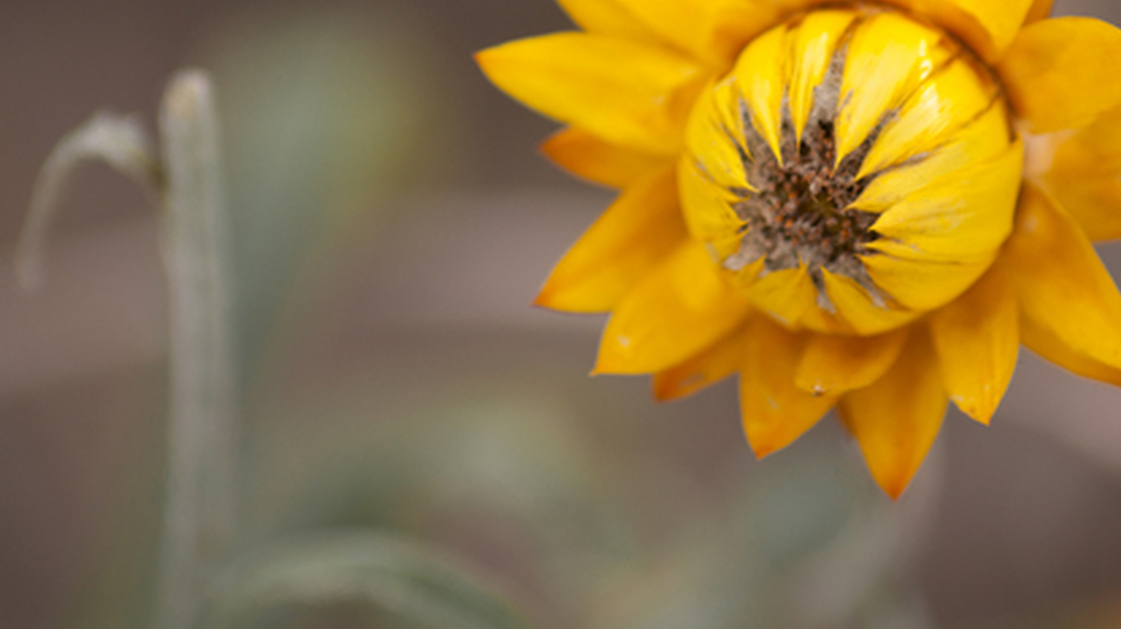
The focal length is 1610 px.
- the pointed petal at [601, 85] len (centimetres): 1.3
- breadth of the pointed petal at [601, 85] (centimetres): 0.6
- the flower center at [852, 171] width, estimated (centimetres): 1.8
